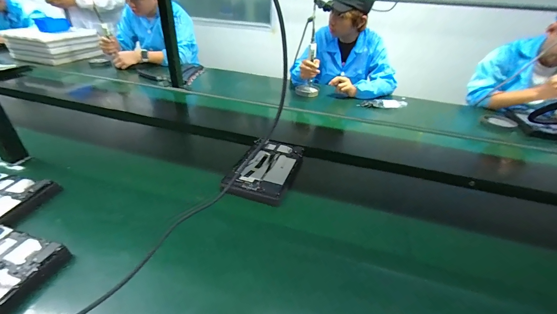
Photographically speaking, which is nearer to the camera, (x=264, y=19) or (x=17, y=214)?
(x=17, y=214)

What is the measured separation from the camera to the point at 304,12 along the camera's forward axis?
163.4 cm

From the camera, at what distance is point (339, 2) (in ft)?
3.732

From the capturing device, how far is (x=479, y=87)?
1.228 m

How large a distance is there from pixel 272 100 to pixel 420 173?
132.3 centimetres

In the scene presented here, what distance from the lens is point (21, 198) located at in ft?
1.745

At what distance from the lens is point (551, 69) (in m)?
0.983

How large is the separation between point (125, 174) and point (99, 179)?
0.058 metres

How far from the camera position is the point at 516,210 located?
0.680m

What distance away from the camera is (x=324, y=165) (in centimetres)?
78.3

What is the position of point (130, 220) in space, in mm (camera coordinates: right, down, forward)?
(-316, 135, 535)

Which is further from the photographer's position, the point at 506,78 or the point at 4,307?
the point at 506,78

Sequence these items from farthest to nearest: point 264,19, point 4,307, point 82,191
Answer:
point 264,19
point 82,191
point 4,307

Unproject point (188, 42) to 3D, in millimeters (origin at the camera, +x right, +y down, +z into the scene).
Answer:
(-565, -718, 1572)

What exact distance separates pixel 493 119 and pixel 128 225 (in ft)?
4.577

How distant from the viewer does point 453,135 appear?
938mm

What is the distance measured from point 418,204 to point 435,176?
0.348ft

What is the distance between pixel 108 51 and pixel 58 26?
453 mm

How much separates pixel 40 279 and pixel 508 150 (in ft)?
4.370

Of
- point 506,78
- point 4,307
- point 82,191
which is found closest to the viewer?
point 4,307

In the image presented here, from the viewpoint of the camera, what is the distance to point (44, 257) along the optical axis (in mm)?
419

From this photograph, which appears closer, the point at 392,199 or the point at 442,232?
the point at 442,232

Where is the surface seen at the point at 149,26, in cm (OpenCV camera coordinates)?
(-81.6, -82.5, 158.4)
